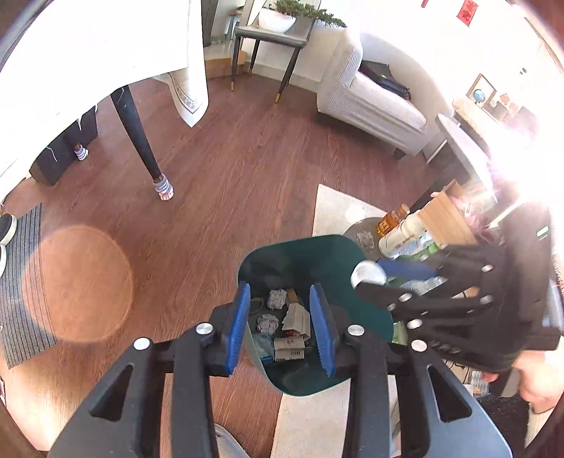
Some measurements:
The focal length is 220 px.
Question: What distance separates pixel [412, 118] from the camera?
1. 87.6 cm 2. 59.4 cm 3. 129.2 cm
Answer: 1

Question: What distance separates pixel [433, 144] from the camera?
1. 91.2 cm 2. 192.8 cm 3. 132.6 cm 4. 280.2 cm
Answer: 3

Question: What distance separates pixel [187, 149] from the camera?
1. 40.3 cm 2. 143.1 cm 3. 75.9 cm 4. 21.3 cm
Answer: 3

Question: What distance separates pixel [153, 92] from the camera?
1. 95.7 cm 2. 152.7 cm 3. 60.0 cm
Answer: 1

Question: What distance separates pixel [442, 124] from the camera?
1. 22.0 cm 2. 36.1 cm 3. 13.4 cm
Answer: 1

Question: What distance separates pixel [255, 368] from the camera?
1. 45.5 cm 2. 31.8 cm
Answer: 1

